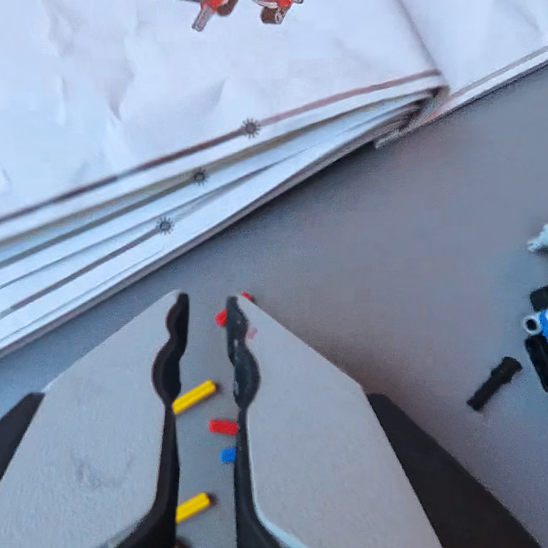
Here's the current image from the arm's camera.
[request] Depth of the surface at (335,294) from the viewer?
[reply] 19.8 centimeters
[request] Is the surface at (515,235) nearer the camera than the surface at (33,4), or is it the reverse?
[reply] The surface at (33,4)
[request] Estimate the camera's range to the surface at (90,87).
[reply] 17.8 centimeters
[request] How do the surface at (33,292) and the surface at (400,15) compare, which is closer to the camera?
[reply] The surface at (33,292)
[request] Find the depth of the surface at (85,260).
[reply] 16.1 centimeters
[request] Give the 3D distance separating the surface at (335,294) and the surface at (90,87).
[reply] 11.5 centimeters
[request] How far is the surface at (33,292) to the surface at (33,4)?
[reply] 10.4 centimeters
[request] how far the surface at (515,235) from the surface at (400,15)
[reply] 9.7 centimeters
